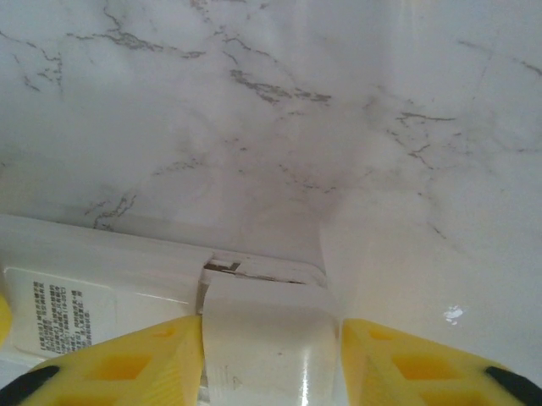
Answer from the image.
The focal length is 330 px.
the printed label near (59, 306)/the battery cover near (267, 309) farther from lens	printed label
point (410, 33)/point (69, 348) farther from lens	point (69, 348)
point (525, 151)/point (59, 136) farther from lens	point (59, 136)
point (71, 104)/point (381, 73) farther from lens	point (71, 104)
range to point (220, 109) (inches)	3.9
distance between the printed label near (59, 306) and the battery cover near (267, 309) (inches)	2.8
